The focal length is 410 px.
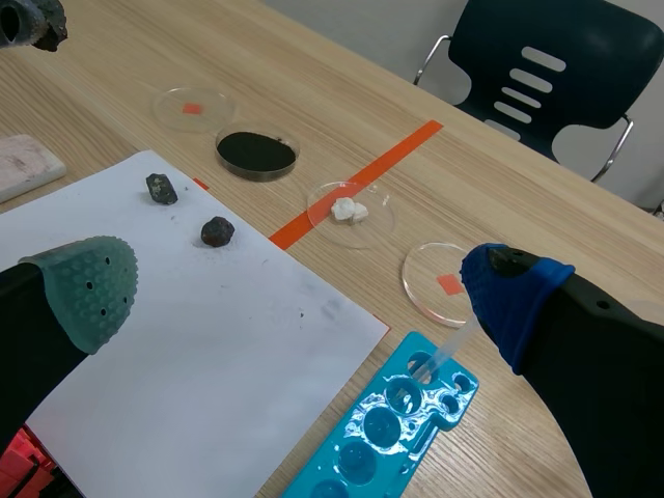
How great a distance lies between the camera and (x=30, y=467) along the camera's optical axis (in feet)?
0.744

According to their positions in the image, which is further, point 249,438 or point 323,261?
point 323,261

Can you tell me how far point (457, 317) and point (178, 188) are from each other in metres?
0.281

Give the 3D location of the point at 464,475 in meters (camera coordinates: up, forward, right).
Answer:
(-0.154, 0.270, 0.084)

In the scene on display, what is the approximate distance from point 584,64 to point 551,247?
734 millimetres

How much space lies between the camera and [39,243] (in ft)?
1.045

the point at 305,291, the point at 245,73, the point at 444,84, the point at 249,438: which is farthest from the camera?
the point at 444,84

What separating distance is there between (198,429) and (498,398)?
219mm

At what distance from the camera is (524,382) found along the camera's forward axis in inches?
12.76

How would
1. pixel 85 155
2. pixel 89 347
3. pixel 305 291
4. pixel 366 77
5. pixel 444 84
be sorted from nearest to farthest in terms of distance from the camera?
pixel 89 347 → pixel 305 291 → pixel 85 155 → pixel 366 77 → pixel 444 84

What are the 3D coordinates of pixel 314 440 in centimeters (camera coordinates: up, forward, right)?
(-12.8, 26.6, -1.6)

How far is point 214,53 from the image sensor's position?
558 millimetres

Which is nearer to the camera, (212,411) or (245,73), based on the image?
(212,411)

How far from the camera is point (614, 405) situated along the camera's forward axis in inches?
2.74

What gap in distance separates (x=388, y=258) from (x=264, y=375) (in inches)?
6.22

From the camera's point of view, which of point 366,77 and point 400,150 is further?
point 366,77

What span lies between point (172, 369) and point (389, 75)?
520mm

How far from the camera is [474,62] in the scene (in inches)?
40.97

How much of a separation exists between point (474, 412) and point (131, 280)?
0.900 ft

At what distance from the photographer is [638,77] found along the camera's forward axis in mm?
879

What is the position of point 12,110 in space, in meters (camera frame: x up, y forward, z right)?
(0.140, 0.409, -0.333)

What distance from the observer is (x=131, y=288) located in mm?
105

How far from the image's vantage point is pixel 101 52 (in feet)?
1.665
